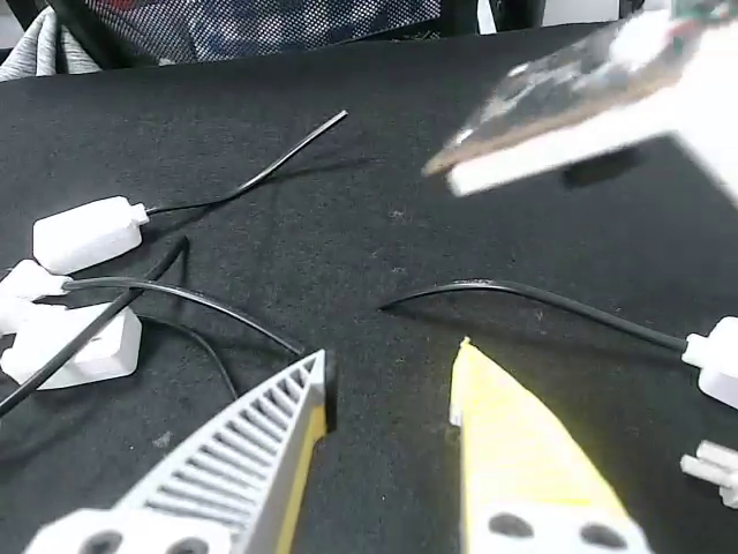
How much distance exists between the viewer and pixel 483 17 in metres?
0.658

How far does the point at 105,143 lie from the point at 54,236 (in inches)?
4.13

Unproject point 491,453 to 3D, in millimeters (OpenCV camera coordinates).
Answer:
(23, 32, 91)

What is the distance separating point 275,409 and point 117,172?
27.8 cm

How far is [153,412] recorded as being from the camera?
21.8cm

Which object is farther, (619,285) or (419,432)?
(619,285)

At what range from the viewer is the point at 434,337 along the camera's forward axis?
0.227 m

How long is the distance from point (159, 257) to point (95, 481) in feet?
0.378

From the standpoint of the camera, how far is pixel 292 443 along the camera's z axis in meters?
0.094

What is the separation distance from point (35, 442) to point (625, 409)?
0.235 m

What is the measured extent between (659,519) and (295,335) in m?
0.152

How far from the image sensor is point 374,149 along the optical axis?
0.316m

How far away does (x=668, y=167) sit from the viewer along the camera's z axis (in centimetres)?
27.8

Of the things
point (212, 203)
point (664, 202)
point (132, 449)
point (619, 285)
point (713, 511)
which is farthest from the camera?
point (212, 203)

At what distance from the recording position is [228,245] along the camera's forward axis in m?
0.276

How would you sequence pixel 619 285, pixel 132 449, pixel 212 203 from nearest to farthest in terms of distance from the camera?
pixel 132 449, pixel 619 285, pixel 212 203

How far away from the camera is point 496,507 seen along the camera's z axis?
0.256 ft

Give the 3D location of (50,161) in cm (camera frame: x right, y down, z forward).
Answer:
(-20.0, -7.2, 34.3)

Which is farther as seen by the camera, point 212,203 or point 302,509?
point 212,203

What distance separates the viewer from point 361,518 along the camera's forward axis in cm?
18.3

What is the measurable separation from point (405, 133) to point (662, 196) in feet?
0.476

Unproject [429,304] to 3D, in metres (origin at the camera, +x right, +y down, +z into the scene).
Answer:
(0.033, 0.015, 0.239)

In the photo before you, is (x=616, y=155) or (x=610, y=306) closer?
(x=610, y=306)
